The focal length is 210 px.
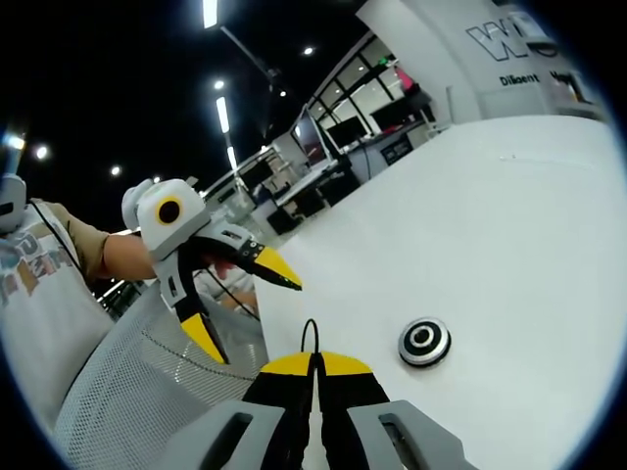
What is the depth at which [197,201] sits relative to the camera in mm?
174

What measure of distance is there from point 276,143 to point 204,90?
233.1cm

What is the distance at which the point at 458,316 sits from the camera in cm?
14.5

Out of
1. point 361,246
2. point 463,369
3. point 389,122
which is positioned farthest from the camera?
point 389,122

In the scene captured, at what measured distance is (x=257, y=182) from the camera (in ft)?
9.913

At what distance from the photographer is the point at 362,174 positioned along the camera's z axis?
182.2cm

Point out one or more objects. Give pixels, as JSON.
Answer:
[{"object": "thin black rubber ring", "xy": [311, 334]}]

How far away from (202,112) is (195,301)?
120.72 inches

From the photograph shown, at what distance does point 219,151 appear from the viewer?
3387mm

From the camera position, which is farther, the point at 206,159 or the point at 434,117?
the point at 206,159

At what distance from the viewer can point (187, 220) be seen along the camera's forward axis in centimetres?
16.9

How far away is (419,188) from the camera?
39.5 centimetres

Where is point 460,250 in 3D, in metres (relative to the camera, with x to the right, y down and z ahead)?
(0.171, 0.002, 0.201)

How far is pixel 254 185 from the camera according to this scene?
9.940ft

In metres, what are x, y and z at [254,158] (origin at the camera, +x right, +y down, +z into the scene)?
(-1.311, -1.921, 3.960)

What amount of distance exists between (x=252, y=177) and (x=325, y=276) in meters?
3.071

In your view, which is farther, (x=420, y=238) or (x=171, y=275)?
(x=420, y=238)

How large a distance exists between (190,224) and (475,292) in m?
0.283
